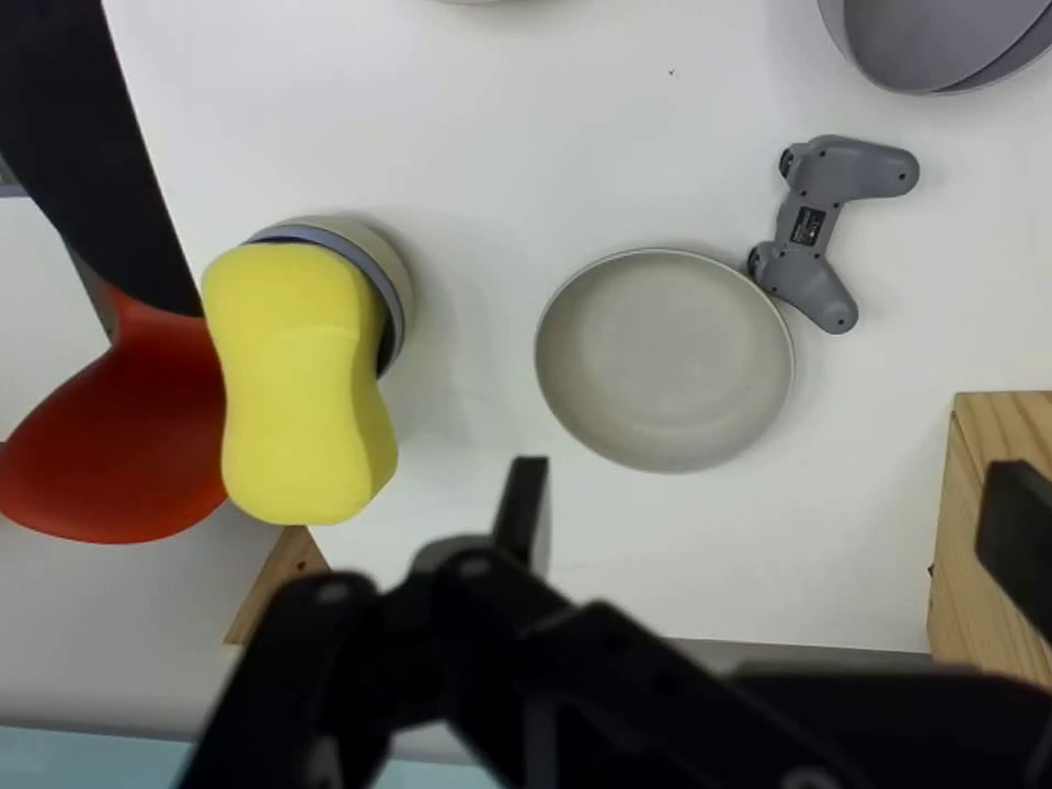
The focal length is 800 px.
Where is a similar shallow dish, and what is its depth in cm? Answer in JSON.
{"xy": [665, 362], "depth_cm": 73.9}
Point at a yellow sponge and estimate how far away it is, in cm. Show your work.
Pixel: (298, 385)
Edges: (287, 243), (317, 525)
Apparent size = √((317 − 287)² + (525 − 243)²) = 284 px
Physical size ≈ 22.6 cm
Depth = focal length × physical size ÷ apparent size = 800 × 22.6 ÷ 284 = 63.7 cm
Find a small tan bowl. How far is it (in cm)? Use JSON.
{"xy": [387, 256], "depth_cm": 67.3}
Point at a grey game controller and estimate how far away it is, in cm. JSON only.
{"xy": [805, 225], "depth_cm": 62.9}
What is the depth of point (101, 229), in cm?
116.2
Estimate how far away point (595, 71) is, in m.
0.61
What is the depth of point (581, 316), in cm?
71.8
